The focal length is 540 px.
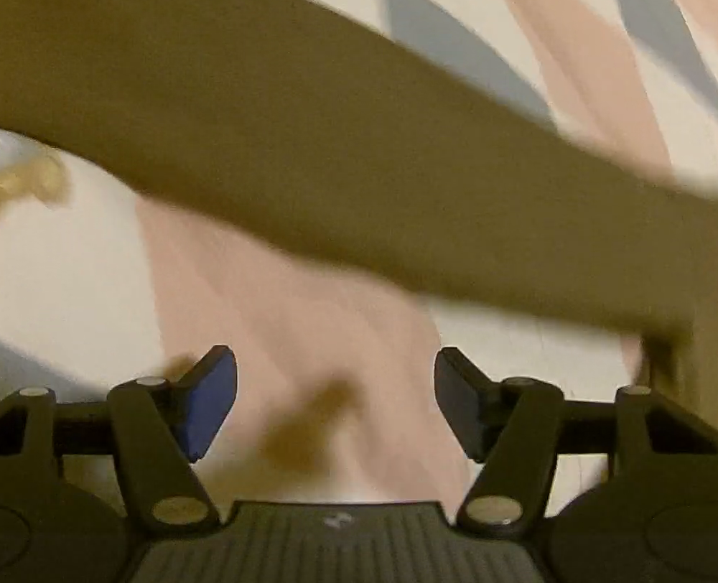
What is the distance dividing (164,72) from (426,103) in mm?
119

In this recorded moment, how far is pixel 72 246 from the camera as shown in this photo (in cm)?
15.8

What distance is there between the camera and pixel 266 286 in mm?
194

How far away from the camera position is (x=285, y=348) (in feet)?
0.64

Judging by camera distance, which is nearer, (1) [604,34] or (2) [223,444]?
(2) [223,444]

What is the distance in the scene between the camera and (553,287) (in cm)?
23.9

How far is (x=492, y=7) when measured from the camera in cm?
28.8

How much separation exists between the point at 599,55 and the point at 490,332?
23.2cm

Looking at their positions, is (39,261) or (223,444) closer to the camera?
(39,261)

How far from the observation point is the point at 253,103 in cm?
19.3

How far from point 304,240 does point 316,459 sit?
8.2cm

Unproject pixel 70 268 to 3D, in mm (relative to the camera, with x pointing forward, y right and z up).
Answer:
(156, -93, 5)

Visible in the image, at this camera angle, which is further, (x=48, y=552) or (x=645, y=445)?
(x=645, y=445)

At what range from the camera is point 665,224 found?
31.3 cm

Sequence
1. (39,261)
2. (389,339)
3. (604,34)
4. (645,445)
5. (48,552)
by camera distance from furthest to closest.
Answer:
(604,34) > (389,339) > (39,261) > (645,445) > (48,552)

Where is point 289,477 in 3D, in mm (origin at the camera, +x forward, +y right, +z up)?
(188, -25, -69)

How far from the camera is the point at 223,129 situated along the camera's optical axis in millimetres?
186

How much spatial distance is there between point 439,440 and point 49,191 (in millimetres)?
177

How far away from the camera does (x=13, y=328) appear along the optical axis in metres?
0.14

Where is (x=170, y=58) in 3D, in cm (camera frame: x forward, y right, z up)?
(17.9, -7.1, 8.6)

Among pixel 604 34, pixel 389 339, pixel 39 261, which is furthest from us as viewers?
pixel 604 34

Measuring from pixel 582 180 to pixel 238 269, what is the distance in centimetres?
19.9

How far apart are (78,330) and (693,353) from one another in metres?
0.33
